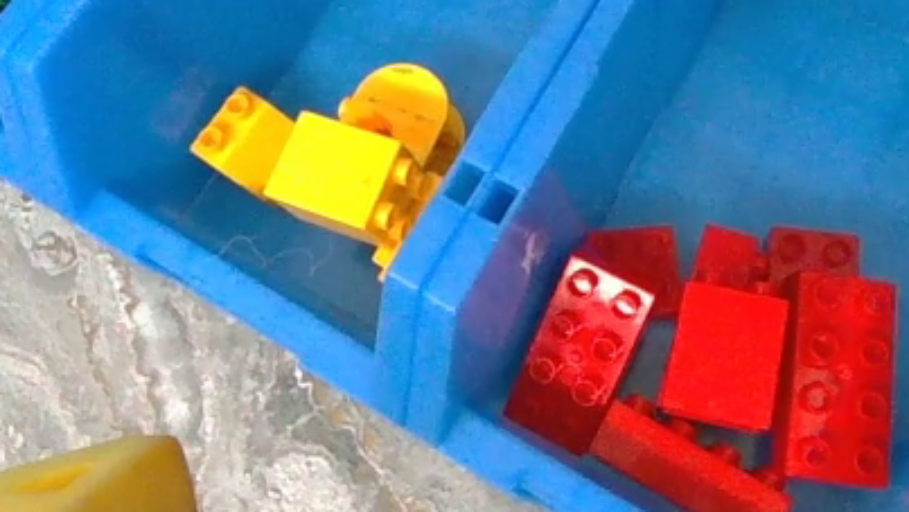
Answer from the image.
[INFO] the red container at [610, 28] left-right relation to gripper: right
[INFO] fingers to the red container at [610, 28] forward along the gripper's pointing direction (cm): 17.2
